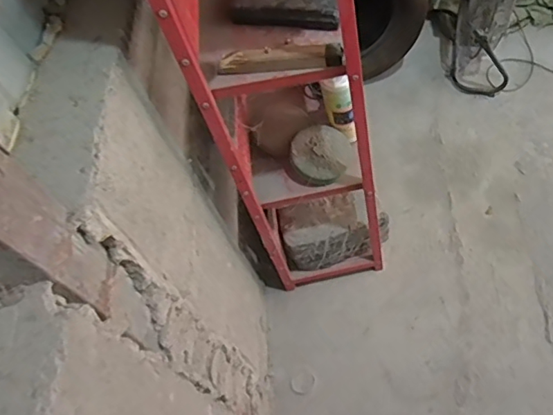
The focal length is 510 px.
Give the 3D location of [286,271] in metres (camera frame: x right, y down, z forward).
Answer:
(0.039, 0.179, 1.498)

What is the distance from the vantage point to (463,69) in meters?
1.898

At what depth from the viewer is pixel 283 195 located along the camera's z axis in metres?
1.281

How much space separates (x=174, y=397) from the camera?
0.873 metres

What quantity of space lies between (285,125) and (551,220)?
870mm

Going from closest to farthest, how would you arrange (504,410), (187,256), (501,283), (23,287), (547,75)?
(23,287) → (187,256) → (504,410) → (501,283) → (547,75)

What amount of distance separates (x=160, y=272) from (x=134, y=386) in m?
0.197

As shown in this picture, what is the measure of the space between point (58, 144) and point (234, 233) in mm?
645

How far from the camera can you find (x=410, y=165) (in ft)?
5.509

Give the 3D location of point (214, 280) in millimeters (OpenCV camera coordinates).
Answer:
(-118, 152, 1164)

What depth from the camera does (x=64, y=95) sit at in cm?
86.6

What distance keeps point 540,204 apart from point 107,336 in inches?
50.95

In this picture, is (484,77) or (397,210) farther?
(484,77)

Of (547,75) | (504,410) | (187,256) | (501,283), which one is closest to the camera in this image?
(187,256)

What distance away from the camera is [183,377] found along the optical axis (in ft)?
3.003

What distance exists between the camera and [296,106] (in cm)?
133.0

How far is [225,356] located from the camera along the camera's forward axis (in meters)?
1.155

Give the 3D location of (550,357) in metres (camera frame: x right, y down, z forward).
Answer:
(0.722, 0.401, 1.270)

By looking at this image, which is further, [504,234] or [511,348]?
[504,234]

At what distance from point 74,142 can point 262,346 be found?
83.6 cm

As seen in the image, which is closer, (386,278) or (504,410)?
(504,410)

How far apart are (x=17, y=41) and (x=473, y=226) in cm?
123.5

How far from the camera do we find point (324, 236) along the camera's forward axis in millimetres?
1404
